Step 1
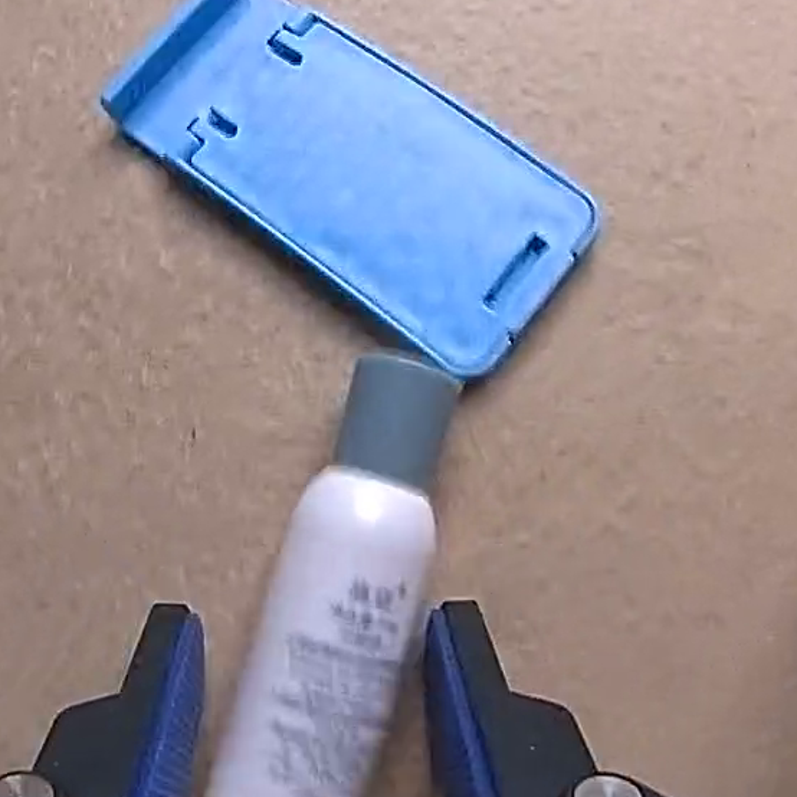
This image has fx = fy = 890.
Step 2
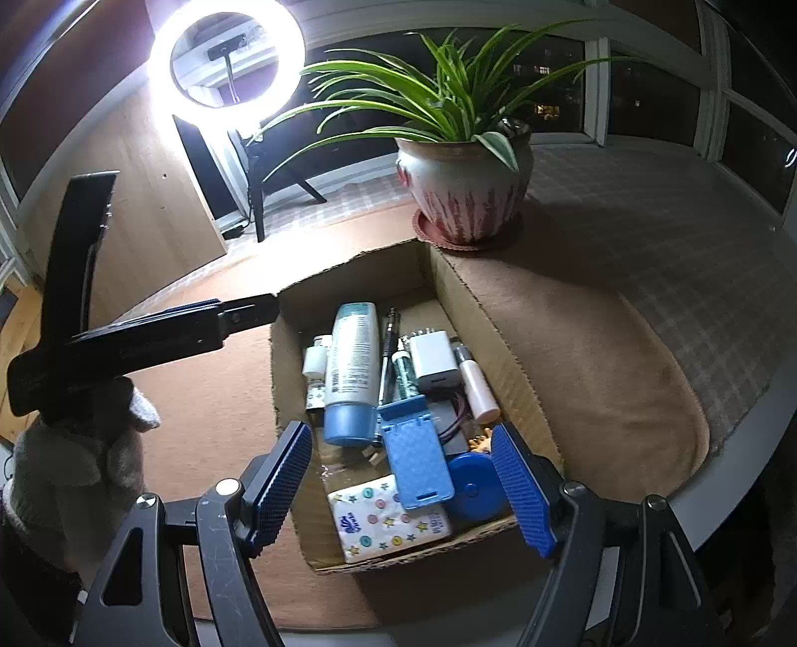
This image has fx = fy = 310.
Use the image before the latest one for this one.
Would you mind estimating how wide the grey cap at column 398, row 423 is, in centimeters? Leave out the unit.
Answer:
1.4
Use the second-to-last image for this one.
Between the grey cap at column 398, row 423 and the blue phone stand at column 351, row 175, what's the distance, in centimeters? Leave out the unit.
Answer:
4.2
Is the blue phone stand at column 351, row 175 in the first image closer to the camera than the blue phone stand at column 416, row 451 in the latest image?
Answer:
Yes.
